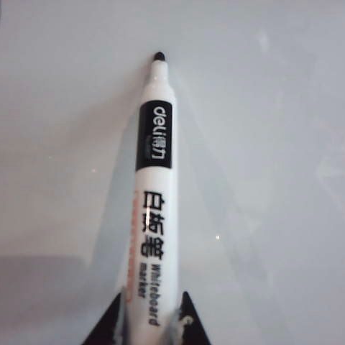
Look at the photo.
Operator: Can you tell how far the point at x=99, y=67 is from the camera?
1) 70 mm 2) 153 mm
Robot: 2
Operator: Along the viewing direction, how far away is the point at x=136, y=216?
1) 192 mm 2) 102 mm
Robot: 2
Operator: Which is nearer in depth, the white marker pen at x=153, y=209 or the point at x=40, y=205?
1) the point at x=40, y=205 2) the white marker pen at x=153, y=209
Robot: 2
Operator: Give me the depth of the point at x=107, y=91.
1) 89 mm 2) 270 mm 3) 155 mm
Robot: 3
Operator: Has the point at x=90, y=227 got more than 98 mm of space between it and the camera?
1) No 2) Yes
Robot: 2
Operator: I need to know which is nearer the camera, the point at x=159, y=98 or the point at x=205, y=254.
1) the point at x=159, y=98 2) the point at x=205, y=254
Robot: 1
